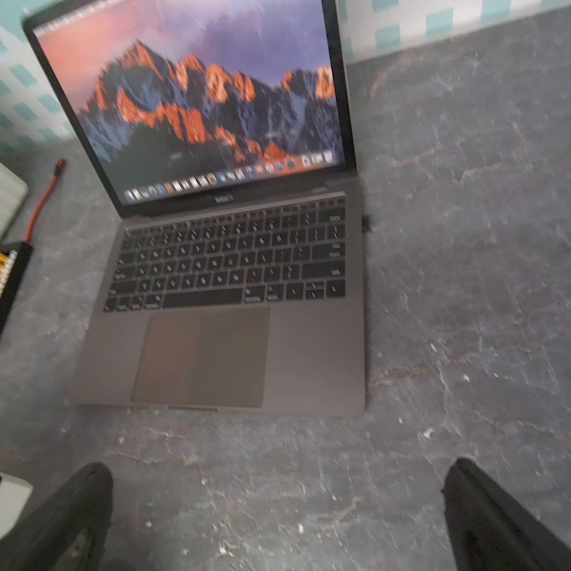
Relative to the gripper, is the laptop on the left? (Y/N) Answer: Y
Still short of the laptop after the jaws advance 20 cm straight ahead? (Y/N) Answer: Y
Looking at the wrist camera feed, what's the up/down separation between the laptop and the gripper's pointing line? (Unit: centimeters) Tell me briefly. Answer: Approximately 10.7 cm up.
